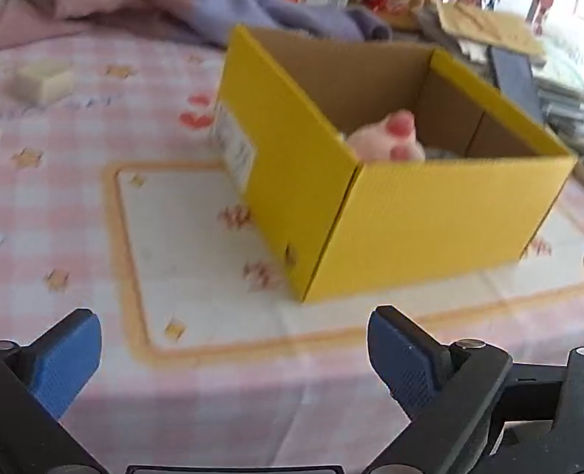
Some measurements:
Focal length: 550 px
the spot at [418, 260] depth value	41.4 cm
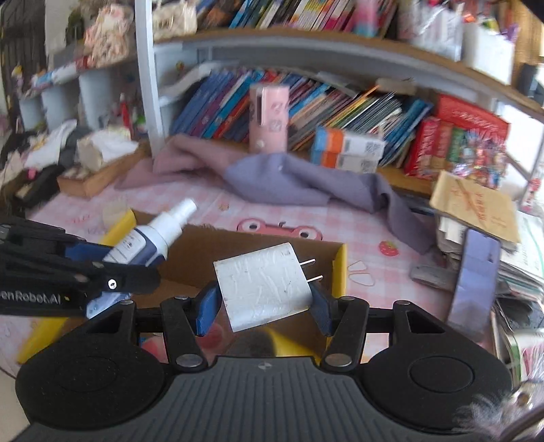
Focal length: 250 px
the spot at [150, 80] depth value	50.3 cm
